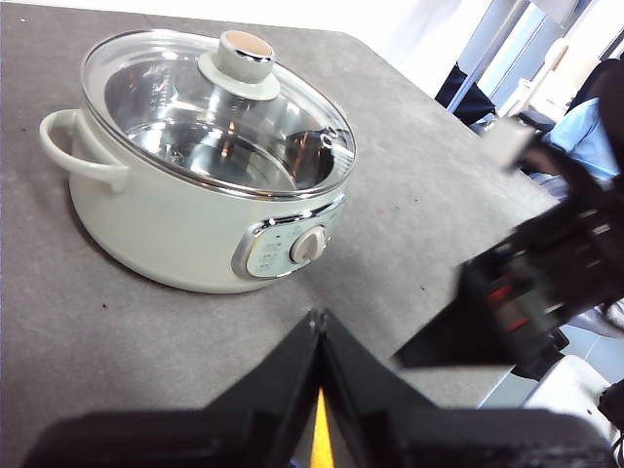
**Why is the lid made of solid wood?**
It isn't; the lid is clear with a metal rim.

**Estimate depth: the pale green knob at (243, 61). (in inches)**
The pale green knob at (243, 61) sits about 13.6 inches away.

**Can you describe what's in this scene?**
A pale electric pot with a clear lid and a control dial sits on a grey tabletop. Dark gripper fingers reach in from the bottom with something yellow behind them, and another dark, blurry mechanical part comes in from the right. Some blue and dark items are visible beyond the table's edge.

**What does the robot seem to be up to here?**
Probably handling something near a cooking pot

